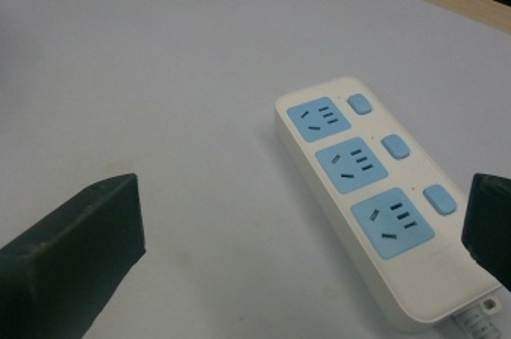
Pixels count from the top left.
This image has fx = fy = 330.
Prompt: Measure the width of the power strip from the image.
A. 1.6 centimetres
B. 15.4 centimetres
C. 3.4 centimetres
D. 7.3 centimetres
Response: D.

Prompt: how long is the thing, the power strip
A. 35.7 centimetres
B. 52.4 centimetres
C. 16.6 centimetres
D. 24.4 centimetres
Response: C.

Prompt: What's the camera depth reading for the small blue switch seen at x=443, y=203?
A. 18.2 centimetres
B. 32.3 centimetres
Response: A.

